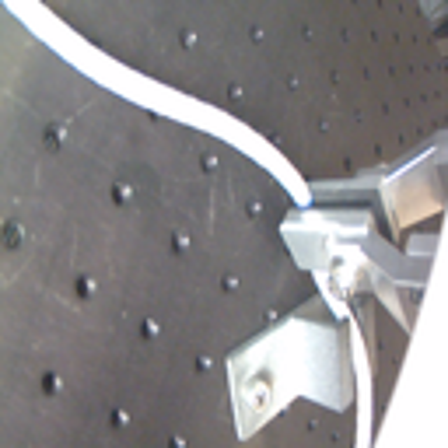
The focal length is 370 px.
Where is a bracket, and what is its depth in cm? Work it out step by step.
Pixel: (292, 376)
Edge pixels: (228, 383), (349, 347)
Span in the image = sqrt((349 - 228)**2 + (383 - 347)**2) = 126 px
True span ~ 4.8 cm
Depth = focal length * true span / span in the image = 370 * 4.8 / 126 = 14.1 cm
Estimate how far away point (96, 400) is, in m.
0.107
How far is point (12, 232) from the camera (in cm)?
9.3
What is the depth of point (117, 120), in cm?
11.1
